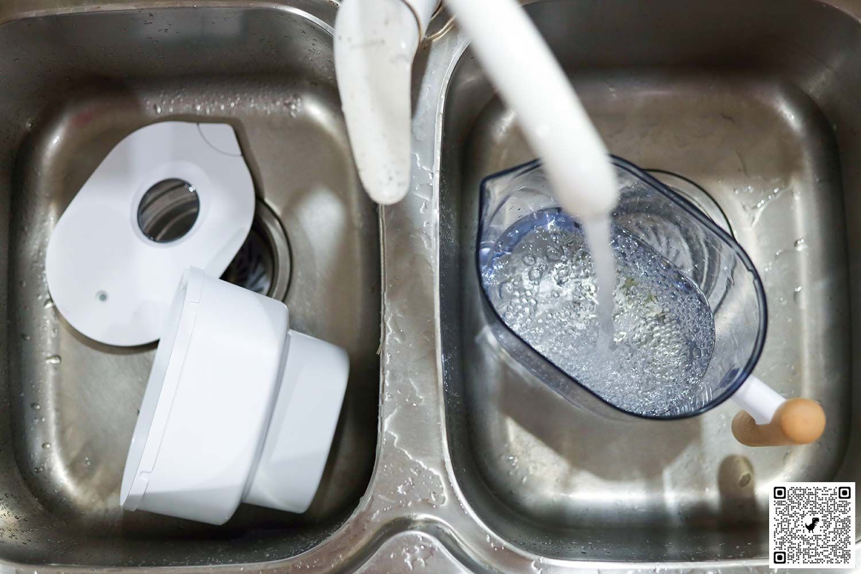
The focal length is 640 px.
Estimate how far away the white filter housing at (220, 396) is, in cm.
58.9
